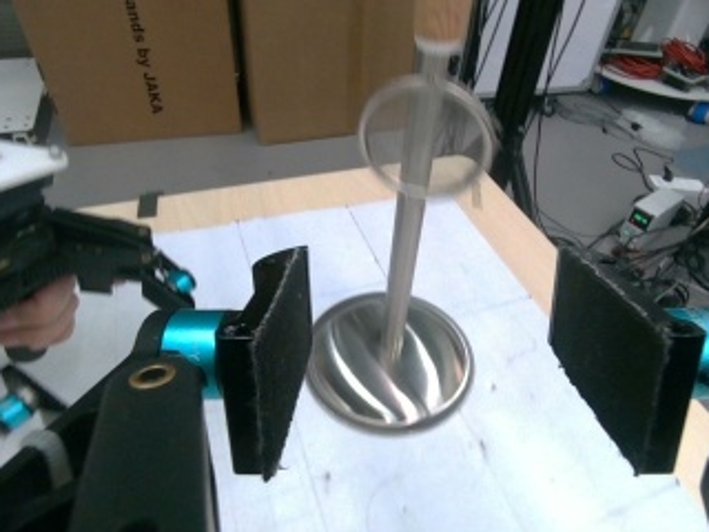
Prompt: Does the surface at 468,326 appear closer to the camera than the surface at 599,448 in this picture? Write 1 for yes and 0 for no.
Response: 0

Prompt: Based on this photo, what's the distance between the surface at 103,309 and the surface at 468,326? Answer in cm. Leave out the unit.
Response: 33.4

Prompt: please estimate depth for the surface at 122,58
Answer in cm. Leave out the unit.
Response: 164.0

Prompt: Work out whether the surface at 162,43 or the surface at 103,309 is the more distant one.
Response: surface at 162,43

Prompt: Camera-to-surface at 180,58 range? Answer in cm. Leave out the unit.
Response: 169.3

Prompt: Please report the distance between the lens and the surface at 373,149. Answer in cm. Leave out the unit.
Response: 27.2

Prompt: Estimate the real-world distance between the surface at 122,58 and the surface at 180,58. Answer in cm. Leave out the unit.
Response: 18.0

